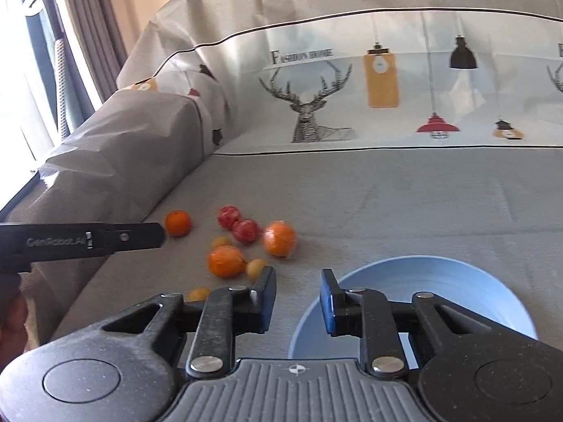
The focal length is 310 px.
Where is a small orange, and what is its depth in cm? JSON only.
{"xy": [176, 223], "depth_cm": 40.9}
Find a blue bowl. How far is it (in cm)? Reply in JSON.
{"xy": [464, 284], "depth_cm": 24.9}
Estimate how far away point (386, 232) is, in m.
0.35
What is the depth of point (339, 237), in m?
0.36
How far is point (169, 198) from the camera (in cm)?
48.1
